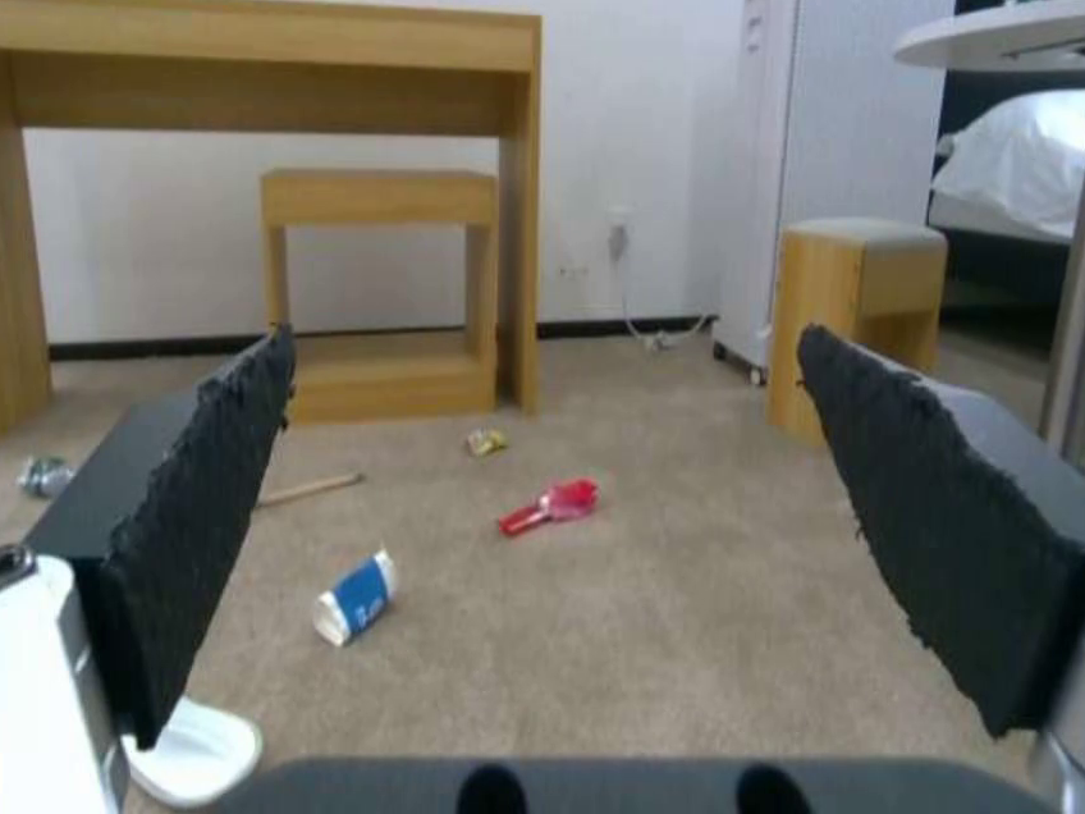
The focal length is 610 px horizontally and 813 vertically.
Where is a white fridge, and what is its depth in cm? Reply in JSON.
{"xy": [833, 120], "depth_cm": 181.4}
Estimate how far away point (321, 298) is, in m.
2.149
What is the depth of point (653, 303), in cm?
243.8
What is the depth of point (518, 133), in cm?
165.5
